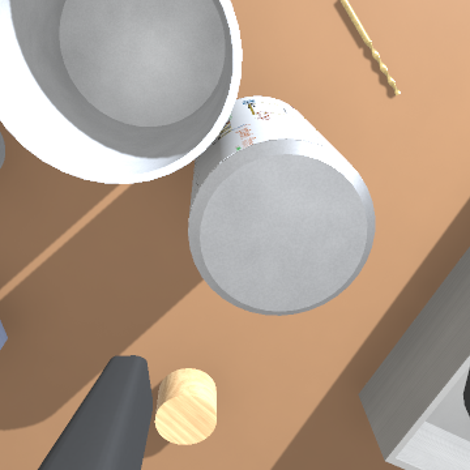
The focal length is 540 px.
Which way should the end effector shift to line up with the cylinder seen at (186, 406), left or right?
left
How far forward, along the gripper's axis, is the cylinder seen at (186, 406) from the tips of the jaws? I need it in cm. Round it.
around 15 cm
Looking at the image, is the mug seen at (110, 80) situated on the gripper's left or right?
left
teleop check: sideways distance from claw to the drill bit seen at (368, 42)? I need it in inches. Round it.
2 in to the right
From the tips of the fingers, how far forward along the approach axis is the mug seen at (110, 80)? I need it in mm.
around 202 mm
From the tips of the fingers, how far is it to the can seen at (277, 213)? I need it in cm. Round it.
around 9 cm
